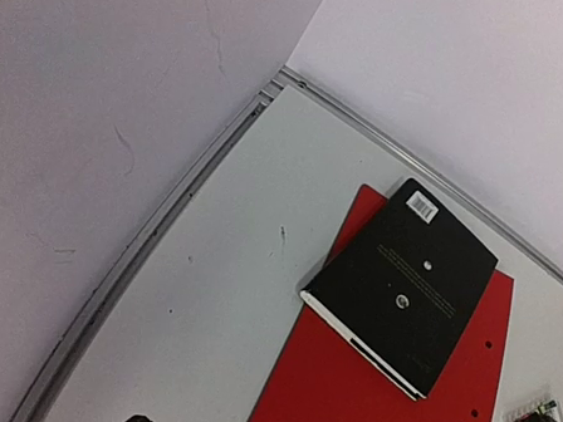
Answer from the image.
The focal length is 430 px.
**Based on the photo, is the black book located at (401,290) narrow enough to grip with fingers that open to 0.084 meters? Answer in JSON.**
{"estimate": false}

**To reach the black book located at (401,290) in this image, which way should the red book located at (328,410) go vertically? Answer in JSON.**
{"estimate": "up"}

